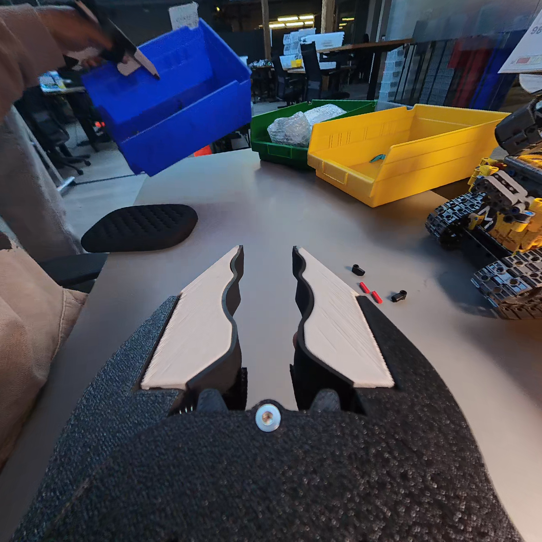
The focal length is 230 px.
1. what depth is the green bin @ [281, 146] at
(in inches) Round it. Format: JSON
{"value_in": 22}
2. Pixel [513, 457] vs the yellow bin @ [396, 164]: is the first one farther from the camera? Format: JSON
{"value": false}
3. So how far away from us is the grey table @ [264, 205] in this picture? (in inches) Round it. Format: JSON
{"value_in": 17}
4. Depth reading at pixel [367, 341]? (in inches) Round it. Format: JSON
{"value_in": 3}
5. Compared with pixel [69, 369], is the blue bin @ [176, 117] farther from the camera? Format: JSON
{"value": true}
